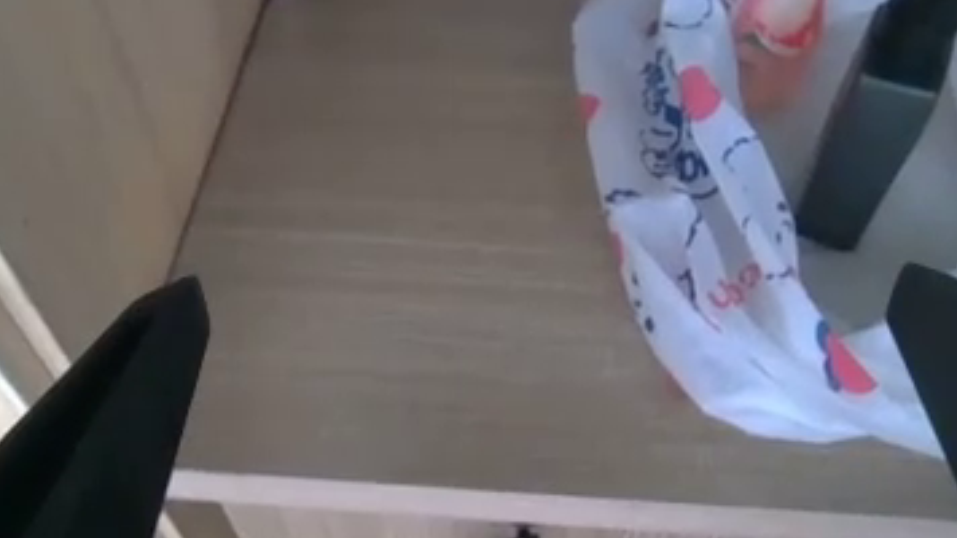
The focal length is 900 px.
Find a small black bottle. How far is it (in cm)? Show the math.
Pixel: (896, 79)
Endpoints: (844, 78), (929, 118)
Span in the image = √((929 - 844)² + (118 - 78)²) = 94 px
Physical span ≈ 3.7 cm
Depth = focal length · physical span / span in the image = 900 · 3.7 / 94 = 35.4 cm
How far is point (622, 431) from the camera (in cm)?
37.1
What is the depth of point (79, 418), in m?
0.099
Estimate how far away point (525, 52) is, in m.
0.500
